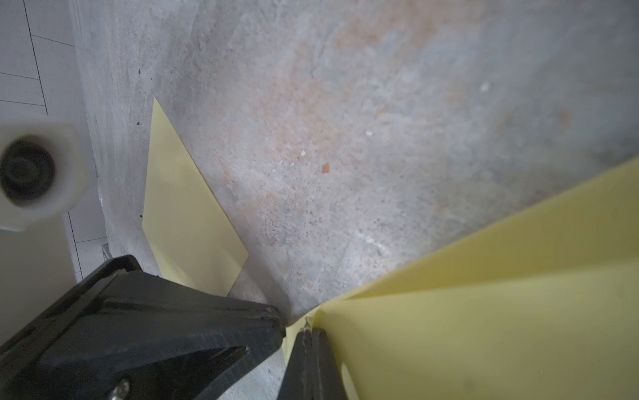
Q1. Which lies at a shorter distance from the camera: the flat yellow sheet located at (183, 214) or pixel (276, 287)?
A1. Pixel (276, 287).

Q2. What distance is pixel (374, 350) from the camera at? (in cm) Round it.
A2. 8 cm.

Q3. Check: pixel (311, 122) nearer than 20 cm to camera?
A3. Yes.

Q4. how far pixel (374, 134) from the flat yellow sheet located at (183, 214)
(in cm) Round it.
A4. 16 cm.

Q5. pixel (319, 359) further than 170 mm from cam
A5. No.

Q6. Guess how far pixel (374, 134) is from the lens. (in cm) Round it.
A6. 7 cm.

